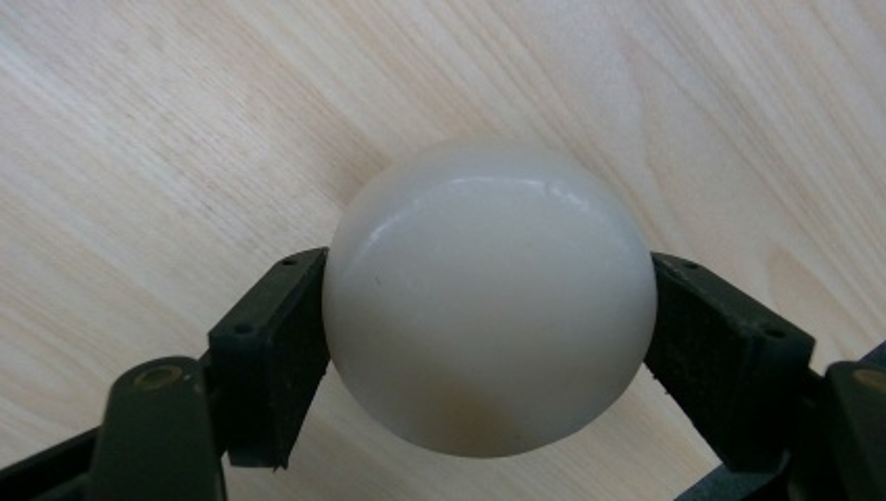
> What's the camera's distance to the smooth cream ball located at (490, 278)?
Roughly 2.8 in.
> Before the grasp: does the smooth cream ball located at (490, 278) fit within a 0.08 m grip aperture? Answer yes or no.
yes
